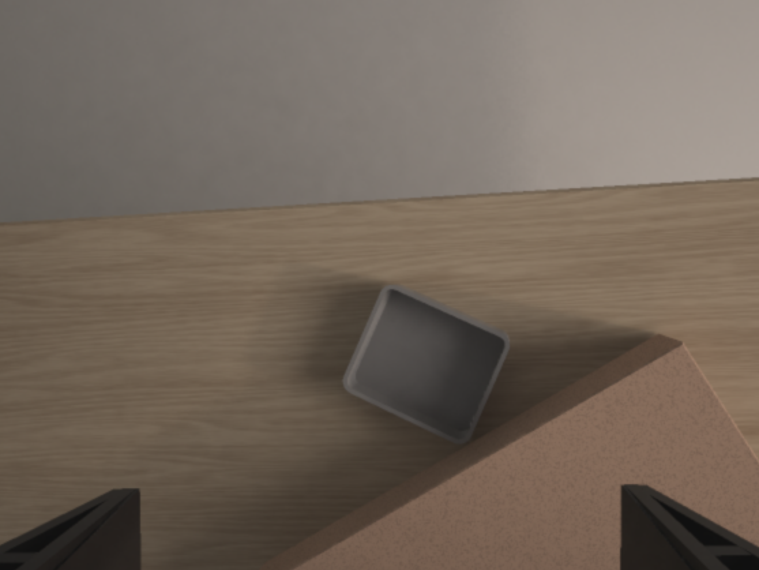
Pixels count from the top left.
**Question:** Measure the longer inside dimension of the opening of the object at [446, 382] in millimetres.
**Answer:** 62 mm.

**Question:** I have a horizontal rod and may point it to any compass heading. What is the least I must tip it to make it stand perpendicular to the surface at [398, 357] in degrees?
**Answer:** 90 deg.

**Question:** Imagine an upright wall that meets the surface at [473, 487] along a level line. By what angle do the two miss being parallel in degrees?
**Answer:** 90 deg.

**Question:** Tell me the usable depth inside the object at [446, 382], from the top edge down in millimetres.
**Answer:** 17 mm.

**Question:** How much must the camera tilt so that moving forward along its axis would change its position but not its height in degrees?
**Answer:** 79 deg.

